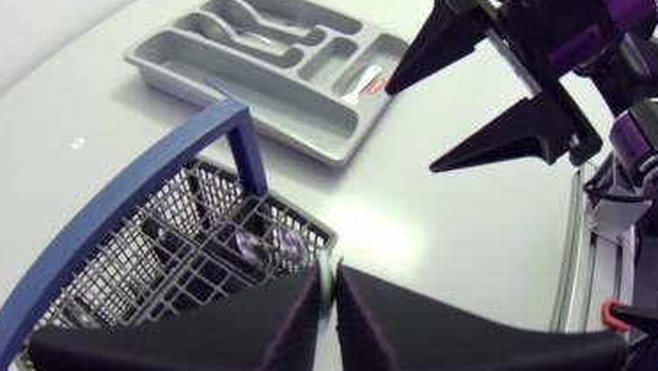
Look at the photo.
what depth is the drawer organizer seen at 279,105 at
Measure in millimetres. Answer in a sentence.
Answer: The drawer organizer seen at 279,105 has a depth from the camera of 527 millimetres.
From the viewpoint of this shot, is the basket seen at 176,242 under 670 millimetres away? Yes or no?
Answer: Yes.
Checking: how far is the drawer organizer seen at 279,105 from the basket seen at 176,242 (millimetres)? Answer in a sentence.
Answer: Measured in 3D, the distance from the drawer organizer seen at 279,105 to the basket seen at 176,242 is 300 millimetres.
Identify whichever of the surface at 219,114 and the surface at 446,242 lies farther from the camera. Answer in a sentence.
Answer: Given the surface at 219,114 and the surface at 446,242, the farther one from the lens is the surface at 446,242.
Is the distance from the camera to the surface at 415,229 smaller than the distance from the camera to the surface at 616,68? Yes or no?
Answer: Yes.
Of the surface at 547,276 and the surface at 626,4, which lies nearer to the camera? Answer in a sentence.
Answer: In the comparison between the surface at 547,276 and the surface at 626,4, the closer to the camera is the surface at 626,4.
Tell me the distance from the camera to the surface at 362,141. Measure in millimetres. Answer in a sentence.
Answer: From the viewpoint of this photo, the surface at 362,141 is 500 millimetres away.
